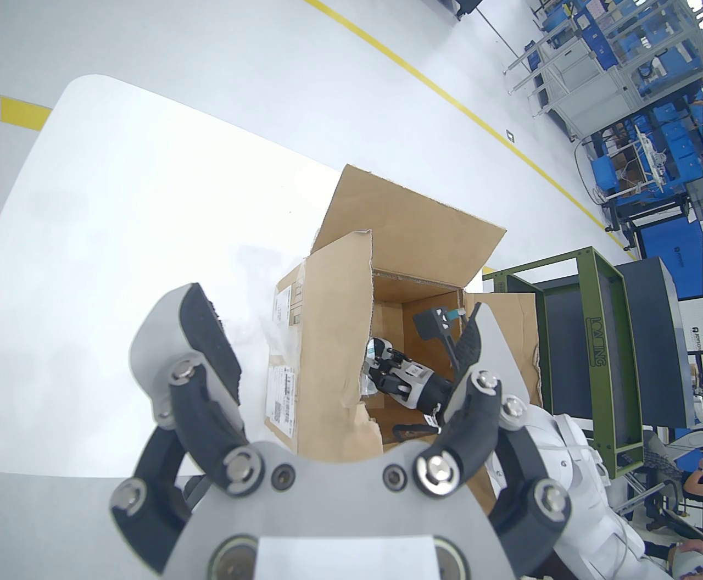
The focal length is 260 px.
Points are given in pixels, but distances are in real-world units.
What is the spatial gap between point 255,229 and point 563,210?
360.5 centimetres

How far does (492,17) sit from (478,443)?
193.42 inches

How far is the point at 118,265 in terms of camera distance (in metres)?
0.37

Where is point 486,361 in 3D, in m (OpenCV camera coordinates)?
(0.054, 0.025, 0.095)

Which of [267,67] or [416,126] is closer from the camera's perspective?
[267,67]

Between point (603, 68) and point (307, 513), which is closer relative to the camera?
point (307, 513)

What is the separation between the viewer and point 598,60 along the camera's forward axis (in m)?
2.27

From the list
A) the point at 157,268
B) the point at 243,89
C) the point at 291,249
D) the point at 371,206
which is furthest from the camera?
the point at 243,89

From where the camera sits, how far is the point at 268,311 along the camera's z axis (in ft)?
1.51

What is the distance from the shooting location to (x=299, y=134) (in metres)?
1.29

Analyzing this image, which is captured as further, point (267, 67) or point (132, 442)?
point (267, 67)

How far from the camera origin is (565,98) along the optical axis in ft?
9.71

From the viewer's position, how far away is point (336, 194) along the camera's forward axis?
288 mm

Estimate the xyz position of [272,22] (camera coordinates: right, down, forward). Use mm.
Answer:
(-379, -1480, 1339)

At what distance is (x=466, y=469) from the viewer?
62 mm

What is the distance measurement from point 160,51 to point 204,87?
22.9 centimetres

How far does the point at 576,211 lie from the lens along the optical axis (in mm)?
3016

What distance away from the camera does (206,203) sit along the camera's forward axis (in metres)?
0.44

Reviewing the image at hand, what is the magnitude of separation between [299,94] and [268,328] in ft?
4.65

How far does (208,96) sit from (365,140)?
0.84m

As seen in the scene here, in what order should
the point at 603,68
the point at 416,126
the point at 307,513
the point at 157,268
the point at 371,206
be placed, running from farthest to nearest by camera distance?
the point at 603,68, the point at 416,126, the point at 157,268, the point at 371,206, the point at 307,513

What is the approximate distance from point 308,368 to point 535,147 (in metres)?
3.71

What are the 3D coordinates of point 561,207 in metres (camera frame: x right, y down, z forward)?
(2.450, -0.944, 2.784)
